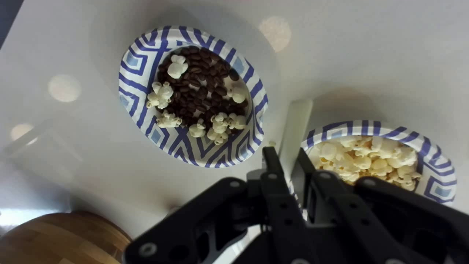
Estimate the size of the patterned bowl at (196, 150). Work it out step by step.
Physical size ≈ 14.8 cm
Opposite edges: (131, 45), (258, 147)
Size in the image = √((258 - 131)² + (147 - 45)²) = 163 px
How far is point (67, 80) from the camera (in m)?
0.333
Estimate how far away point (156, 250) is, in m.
0.084
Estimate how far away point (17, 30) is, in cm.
30.6
